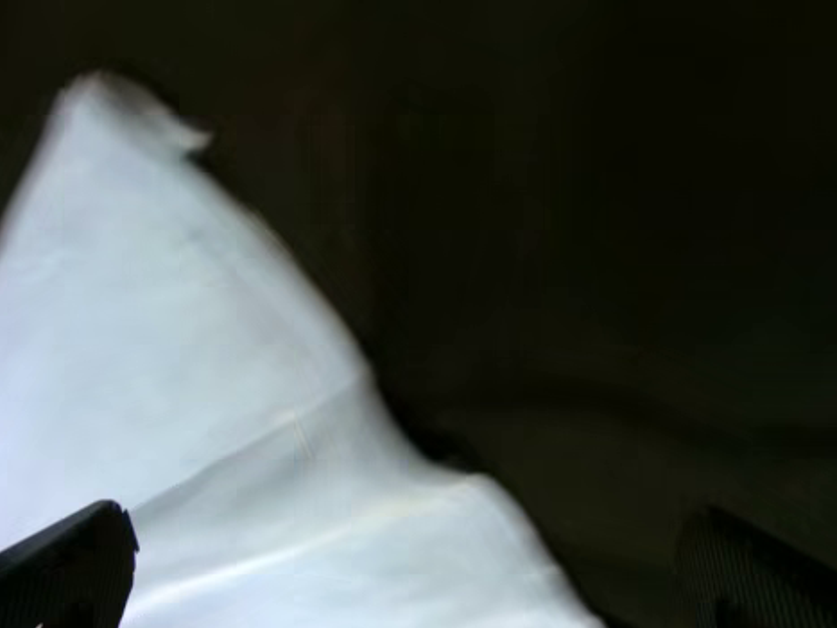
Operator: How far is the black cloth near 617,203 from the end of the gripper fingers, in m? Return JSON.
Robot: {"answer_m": 0.108}
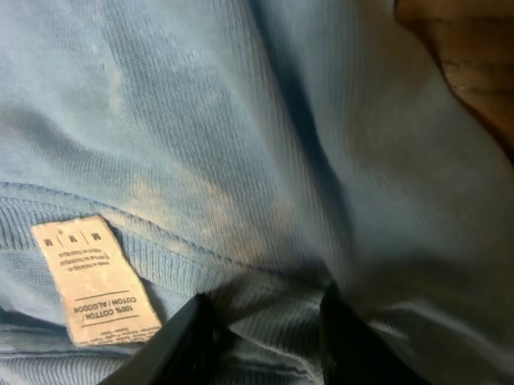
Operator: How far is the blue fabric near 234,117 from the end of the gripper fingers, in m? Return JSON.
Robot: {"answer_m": 0.052}
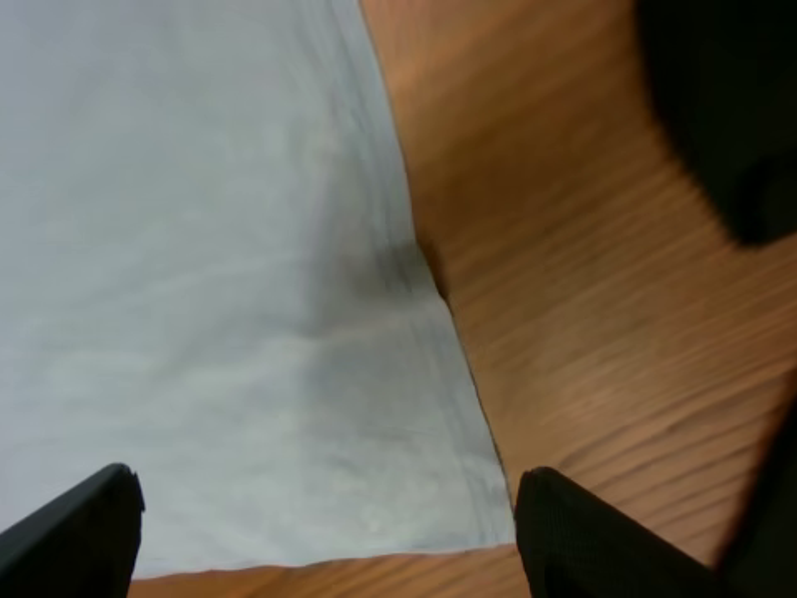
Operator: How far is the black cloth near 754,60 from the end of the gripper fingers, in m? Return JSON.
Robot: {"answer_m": 0.170}
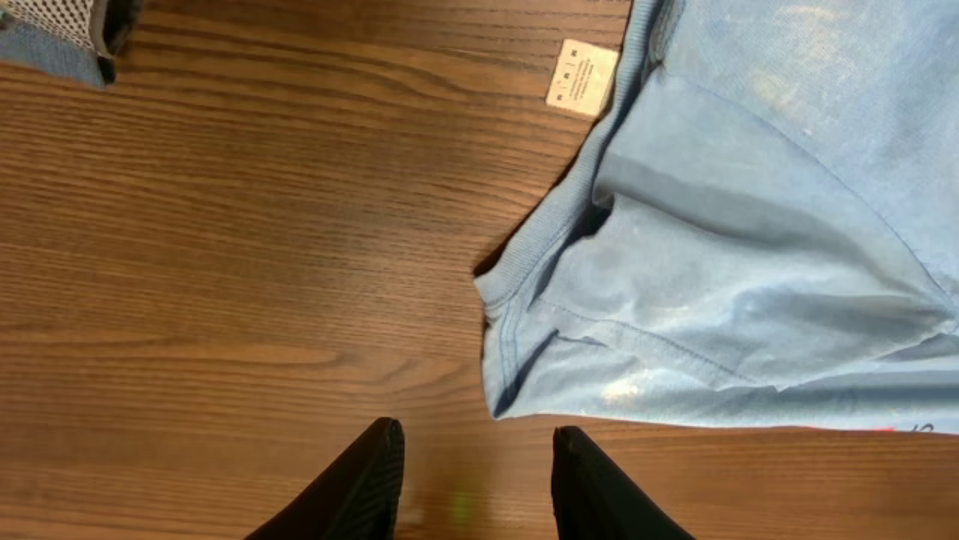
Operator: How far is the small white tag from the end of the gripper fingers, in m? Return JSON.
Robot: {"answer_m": 0.159}
